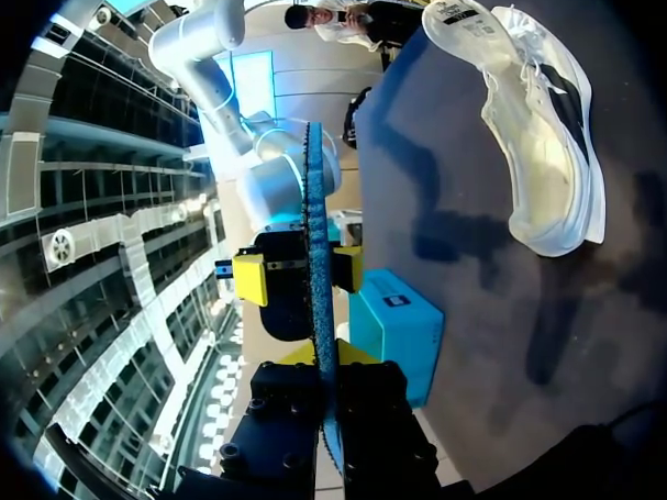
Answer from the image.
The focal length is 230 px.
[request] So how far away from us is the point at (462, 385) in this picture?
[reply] It's 0.35 m away.
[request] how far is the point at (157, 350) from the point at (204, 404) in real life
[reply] Approximately 1.79 m.
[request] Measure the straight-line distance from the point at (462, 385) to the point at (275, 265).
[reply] Approximately 0.43 m.
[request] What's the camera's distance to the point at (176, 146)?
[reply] About 4.51 m.
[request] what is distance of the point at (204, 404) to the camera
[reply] 4.08 m, roughly.
